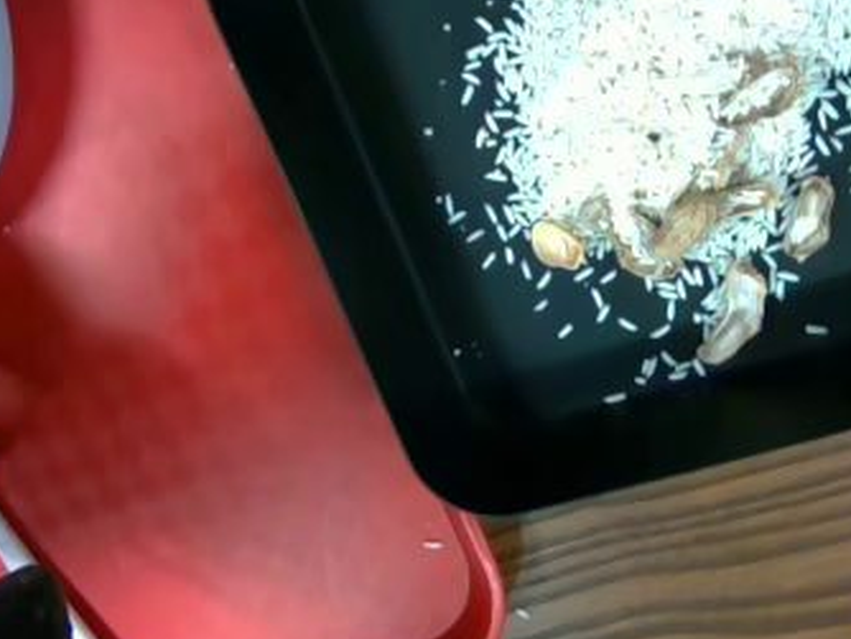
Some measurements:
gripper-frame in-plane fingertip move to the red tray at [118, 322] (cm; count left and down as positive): 12.5, 5.7
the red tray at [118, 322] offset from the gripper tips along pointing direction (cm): 19.4
